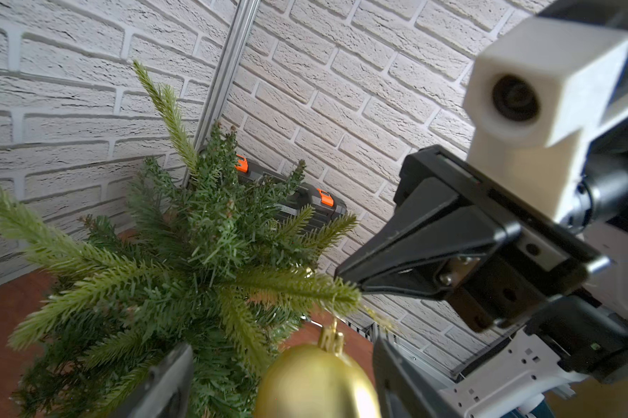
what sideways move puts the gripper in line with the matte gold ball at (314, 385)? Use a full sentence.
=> The left-right offset of the matte gold ball at (314, 385) with respect to the end effector is 0.011 m to the right.
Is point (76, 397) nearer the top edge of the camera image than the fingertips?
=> No.
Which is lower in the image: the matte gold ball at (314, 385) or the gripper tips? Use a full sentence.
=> The matte gold ball at (314, 385) is lower in the image.
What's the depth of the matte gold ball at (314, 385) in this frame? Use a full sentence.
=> Measured from the camera, the matte gold ball at (314, 385) is 0.087 m away.
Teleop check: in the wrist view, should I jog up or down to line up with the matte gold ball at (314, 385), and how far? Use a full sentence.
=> According to the wrist camera, the matte gold ball at (314, 385) sits relative to the claw's center line at 0.004 m down.
